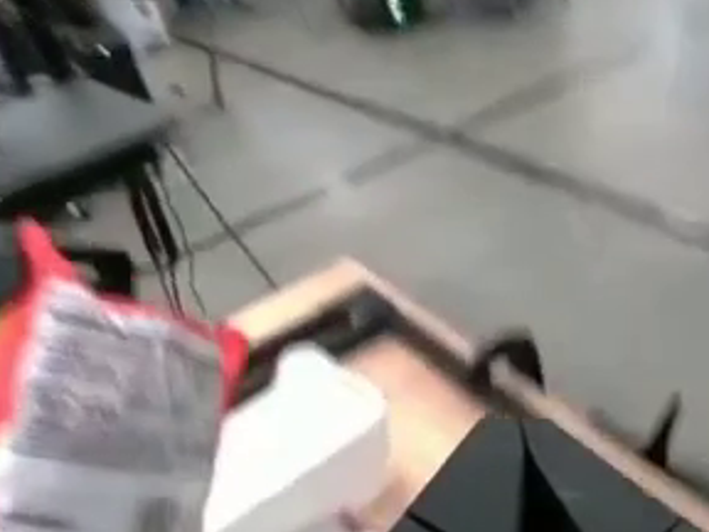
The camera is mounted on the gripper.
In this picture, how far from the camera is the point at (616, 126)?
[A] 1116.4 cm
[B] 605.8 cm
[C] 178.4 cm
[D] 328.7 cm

D

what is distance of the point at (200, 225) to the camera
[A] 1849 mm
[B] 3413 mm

B

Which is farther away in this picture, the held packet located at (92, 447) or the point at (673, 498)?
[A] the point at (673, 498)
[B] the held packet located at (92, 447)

A

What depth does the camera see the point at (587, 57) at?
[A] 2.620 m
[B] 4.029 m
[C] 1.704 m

B

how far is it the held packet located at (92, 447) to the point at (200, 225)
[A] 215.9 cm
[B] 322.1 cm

B

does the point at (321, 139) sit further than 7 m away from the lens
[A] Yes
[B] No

B

